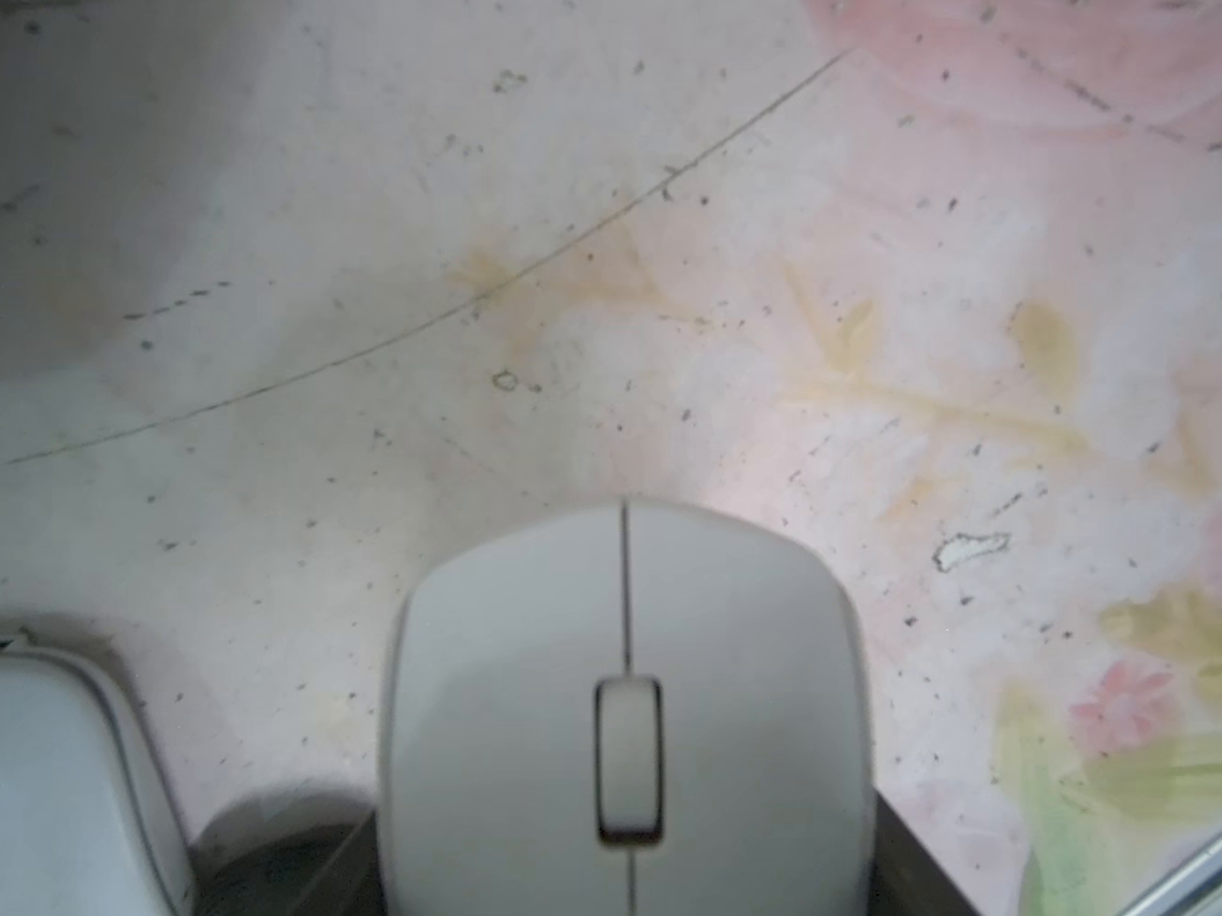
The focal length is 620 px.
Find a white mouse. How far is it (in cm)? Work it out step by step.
Location: (629, 816)
Edge pixels: (381, 765), (869, 765)
Apparent span = 869 - 381 = 488 px
Actual span ~ 5.4 cm
Distance from the camera = focal length * actual span / apparent span = 620 * 5.4 / 488 = 6.9 cm
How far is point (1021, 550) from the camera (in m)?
0.149
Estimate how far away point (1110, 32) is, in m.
0.115
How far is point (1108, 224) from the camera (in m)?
0.126
